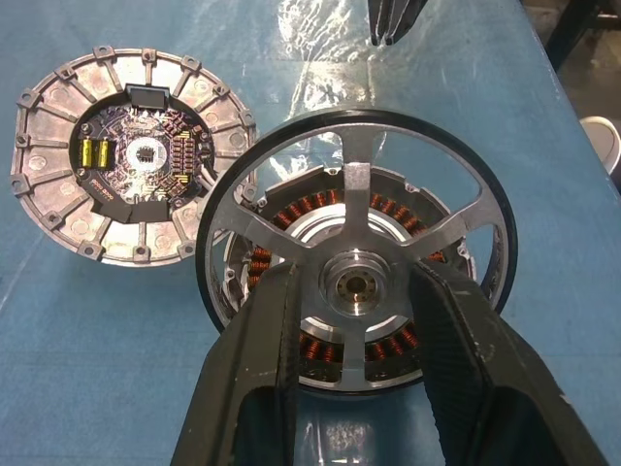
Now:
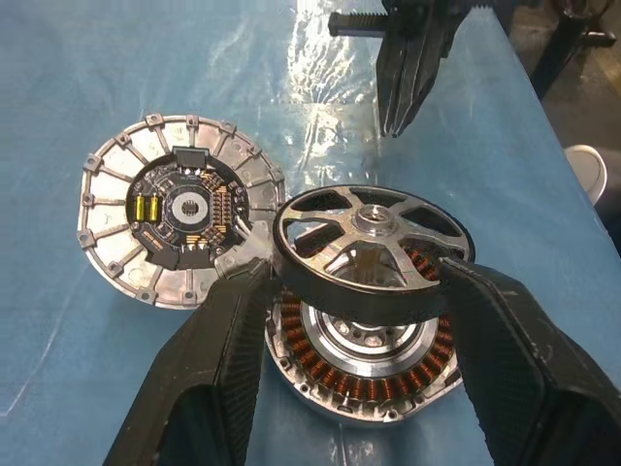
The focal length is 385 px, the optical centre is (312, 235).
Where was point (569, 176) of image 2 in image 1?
[581, 138]
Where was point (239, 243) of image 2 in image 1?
[201, 194]
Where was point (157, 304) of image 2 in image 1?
[103, 260]
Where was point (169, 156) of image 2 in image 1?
[122, 95]
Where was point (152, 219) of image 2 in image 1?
[101, 166]
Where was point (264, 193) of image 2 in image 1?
[232, 139]
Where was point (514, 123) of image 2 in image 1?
[522, 83]
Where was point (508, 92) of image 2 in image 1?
[517, 51]
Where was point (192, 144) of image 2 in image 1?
[149, 82]
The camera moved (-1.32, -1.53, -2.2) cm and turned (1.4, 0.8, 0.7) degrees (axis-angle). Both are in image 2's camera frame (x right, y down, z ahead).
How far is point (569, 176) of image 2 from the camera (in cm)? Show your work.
Match in image 1: (581, 138)
Lens distortion: small
With the camera's turn undone = (581, 138) rotated by (-1.4, -0.8, -0.7) degrees = (570, 146)
Shift in y = 146 - 176 = -30 px
Pixels from centre = 146 - 235 = -89 px
Depth = (focal length * move down - pixels from centre * move ahead) / shift = (385 * (-1.53) - (-89) * (-2.2)) / (-30) = (-589.05 - 195.8) / (-30) = -784.85 / (-30) = 26.2 cm
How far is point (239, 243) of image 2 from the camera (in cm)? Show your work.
Match in image 1: (201, 194)
Lens distortion: small
With the camera's turn undone = (201, 194) rotated by (-1.4, -0.8, -0.7) degrees = (195, 205)
Shift in x = 195 - 239 = -44 px
Pixels from centre = 195 - 312 = -117 px
Depth = (focal length * move right - pixels from centre * move ahead) / shift = (385 * (-1.32) - (-117) * (-2.2)) / (-44) = (-508.2 - 257.4) / (-44) = -765.6 / (-44) = 17.4 cm
